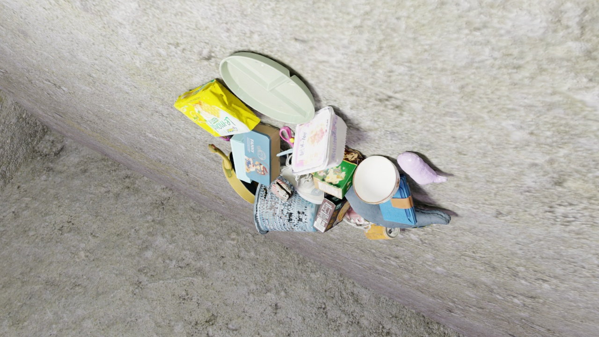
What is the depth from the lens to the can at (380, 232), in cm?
145.8
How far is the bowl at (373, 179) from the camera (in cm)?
101.6
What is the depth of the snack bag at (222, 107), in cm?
113.0
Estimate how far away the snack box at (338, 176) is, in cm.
108.4
